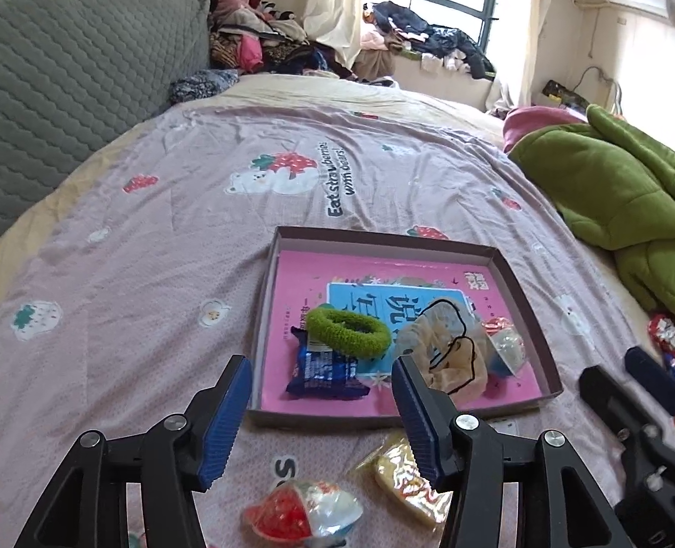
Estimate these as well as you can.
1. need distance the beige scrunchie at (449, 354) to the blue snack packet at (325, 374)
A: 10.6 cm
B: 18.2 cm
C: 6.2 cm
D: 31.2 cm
A
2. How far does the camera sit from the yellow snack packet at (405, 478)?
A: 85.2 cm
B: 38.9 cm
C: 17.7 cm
C
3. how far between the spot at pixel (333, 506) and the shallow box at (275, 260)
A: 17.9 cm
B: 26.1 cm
B
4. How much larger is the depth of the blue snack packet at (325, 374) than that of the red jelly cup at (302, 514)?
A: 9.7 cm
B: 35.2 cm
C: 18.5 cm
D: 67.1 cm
A
